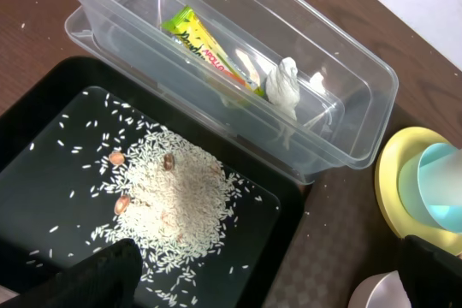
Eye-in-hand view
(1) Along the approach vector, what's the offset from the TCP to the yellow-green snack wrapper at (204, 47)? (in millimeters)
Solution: 273
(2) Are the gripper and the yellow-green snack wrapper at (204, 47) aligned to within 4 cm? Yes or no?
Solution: no
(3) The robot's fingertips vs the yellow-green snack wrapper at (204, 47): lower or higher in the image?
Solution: lower
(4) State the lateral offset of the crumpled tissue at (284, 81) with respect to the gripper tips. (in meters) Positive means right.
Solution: 0.02
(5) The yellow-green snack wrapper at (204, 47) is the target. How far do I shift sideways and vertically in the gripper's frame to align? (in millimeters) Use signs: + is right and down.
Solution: (-72, -42)
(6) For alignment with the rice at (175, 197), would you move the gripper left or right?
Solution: left
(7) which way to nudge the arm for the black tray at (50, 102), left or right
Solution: left
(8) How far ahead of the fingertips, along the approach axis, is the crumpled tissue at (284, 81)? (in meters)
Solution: 0.26
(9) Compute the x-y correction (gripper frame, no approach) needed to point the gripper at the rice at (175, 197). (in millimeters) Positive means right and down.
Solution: (-93, 93)
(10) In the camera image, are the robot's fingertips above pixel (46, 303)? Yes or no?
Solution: yes
